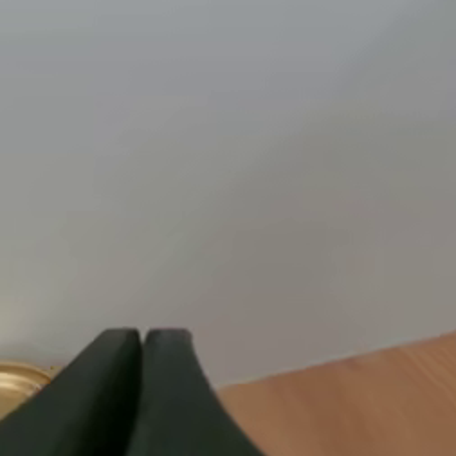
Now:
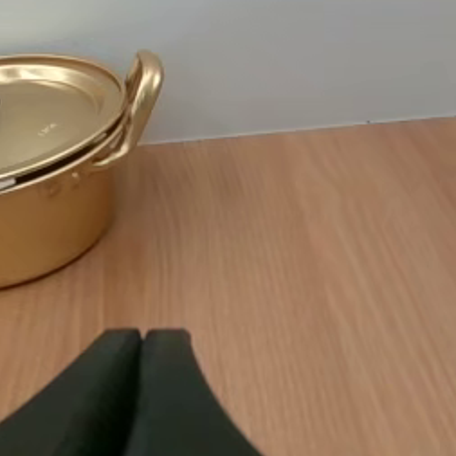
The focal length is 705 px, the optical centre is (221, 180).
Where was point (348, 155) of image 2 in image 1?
[255, 413]
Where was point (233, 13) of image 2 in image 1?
[149, 306]
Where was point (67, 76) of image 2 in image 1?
[18, 383]
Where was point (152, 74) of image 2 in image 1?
hidden
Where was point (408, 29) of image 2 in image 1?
[290, 299]
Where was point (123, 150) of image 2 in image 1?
out of view
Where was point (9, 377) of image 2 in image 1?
out of view
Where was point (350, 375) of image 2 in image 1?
out of view
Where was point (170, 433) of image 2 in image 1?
on the gripper
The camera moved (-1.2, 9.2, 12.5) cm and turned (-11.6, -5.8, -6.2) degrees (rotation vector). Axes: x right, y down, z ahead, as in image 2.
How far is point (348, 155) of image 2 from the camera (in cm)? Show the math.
Same point in image 1: (255, 413)
Lens distortion: small
Without the rotation = (255, 413) rotated by (11.6, 5.8, 6.2) degrees = (307, 270)
Shift in y = 270 − 155 = 115 px
Pixels from centre = 270 − 180 = 90 px
Depth = (focal length × move down − pixels from centre × move ahead) / shift = (705 × 9.2 − 90 × 12.5) / 115 = (6486 − 1125) / 115 = 5361 / 115 = 46.6 cm
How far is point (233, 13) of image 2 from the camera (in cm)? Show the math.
Same point in image 1: (149, 306)
Lens distortion: small
Without the rotation = (149, 306) rotated by (11.6, 5.8, 6.2) degrees = (216, 157)
Shift in y = 157 − 13 = 144 px
Pixels from centre = 157 − 180 = -23 px
Depth = (focal length × move down − pixels from centre × move ahead) / shift = (705 × 9.2 − (-23) × 12.5) / 144 = (6486 − (-287.5)) / 144 = 6773.5 / 144 = 47.0 cm
